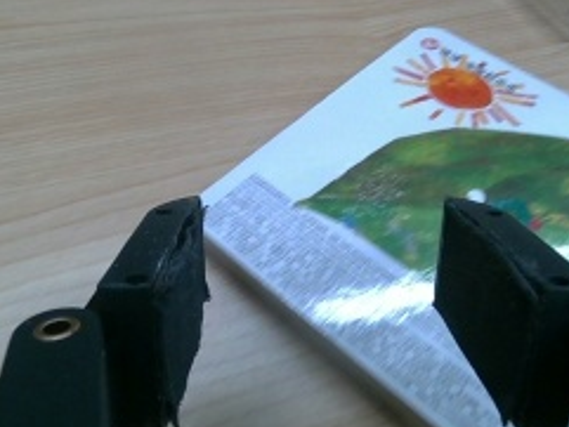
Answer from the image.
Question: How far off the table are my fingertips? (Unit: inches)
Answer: 1.3 inches

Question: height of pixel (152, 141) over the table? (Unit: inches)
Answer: 0.0 inches

